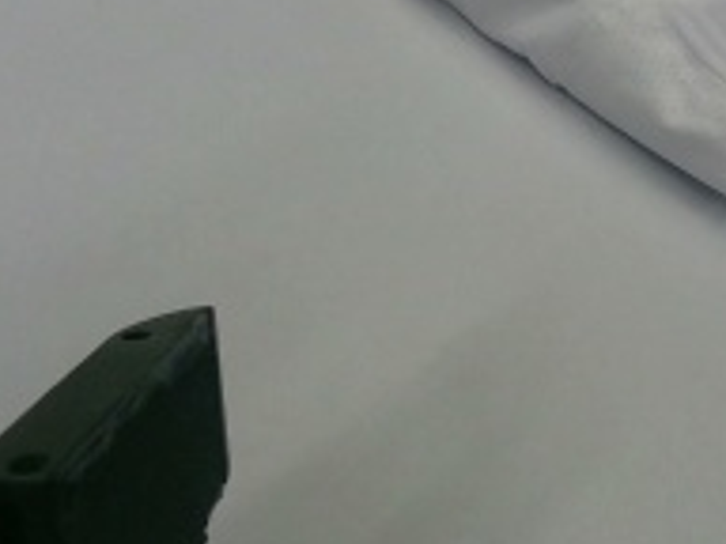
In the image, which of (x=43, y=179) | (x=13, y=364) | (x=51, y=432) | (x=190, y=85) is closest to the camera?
(x=51, y=432)

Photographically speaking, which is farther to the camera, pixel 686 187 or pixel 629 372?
pixel 686 187

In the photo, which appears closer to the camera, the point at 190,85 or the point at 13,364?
the point at 13,364

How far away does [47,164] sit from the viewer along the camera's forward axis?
198 mm

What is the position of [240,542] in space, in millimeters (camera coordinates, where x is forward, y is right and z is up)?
(156, -22, -51)

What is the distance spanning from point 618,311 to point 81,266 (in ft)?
0.409

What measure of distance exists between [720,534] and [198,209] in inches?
5.45

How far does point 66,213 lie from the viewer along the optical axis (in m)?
0.191

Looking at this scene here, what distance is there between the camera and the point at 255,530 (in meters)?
0.157

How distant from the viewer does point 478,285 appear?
19.6cm

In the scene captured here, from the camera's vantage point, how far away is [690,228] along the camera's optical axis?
217 mm

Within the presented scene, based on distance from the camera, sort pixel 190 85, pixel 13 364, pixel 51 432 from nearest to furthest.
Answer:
pixel 51 432, pixel 13 364, pixel 190 85

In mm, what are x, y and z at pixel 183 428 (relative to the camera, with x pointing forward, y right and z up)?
(88, -18, -16)

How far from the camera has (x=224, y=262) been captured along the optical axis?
0.623 feet

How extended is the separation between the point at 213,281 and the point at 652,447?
10.5 cm

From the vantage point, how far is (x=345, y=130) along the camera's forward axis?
0.218 metres

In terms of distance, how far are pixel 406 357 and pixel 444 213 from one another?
4.3 centimetres

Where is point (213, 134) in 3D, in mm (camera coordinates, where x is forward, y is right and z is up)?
(211, -36, 34)

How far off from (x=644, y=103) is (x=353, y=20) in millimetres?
88

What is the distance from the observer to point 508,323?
191 mm

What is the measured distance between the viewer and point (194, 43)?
8.96 inches

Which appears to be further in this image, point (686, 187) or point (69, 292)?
point (686, 187)

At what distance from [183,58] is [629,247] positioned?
0.419 feet
